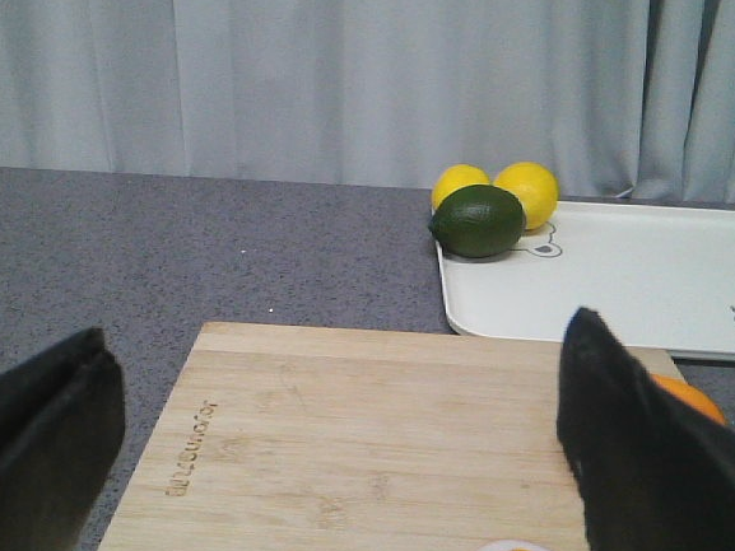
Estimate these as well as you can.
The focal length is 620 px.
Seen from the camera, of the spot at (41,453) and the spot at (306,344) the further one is the spot at (306,344).
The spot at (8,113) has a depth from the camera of 704 millimetres.
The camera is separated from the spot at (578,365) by 97 millimetres.
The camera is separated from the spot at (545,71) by 667 millimetres.
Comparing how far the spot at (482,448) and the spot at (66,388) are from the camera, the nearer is the spot at (66,388).
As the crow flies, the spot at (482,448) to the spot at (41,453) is 308 millimetres.
